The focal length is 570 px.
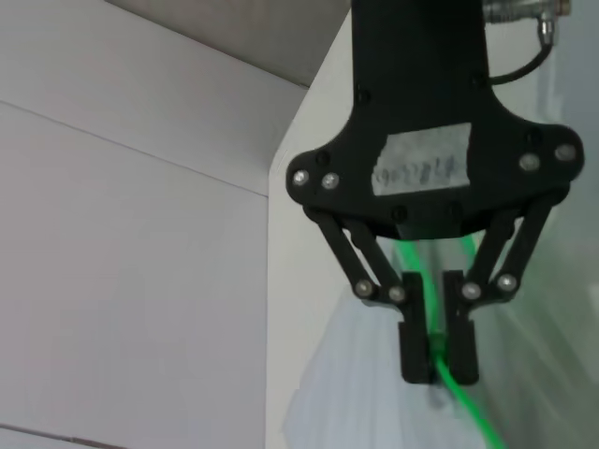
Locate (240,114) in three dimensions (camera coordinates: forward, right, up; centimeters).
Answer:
(91.4, -8.5, 18.1)

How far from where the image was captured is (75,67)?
0.78 m

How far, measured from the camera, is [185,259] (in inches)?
24.61

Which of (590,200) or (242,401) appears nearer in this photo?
(590,200)

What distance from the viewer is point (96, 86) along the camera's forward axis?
0.77m

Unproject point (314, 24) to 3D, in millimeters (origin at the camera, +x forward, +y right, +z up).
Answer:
(1035, 37, 366)

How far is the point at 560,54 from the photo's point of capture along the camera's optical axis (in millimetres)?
300

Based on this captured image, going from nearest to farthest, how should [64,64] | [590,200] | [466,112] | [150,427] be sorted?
1. [466,112]
2. [590,200]
3. [150,427]
4. [64,64]

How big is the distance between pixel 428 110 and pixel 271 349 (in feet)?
1.43

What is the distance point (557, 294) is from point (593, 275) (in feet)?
0.06

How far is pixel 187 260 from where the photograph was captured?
0.62m

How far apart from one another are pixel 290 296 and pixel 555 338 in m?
0.35

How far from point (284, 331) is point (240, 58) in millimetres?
656

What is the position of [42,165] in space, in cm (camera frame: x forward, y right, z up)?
(61.9, -27.0, 6.7)

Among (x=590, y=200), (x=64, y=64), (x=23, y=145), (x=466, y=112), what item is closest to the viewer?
(x=466, y=112)

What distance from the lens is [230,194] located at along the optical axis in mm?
752

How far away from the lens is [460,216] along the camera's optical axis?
0.17 m

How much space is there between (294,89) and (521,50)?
2.562 ft

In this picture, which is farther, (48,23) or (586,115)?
(48,23)

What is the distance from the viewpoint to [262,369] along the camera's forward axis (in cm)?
56.8

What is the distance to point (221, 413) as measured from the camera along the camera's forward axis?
51.0 cm

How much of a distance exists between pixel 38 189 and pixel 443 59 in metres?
0.52

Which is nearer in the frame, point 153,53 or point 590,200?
point 590,200
